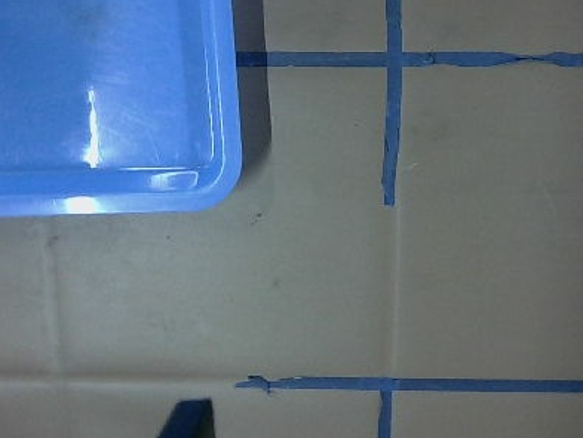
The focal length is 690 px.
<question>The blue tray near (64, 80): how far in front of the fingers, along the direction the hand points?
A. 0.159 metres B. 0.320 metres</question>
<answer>B</answer>
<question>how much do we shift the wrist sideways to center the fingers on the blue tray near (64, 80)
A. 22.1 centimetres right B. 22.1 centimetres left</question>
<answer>B</answer>
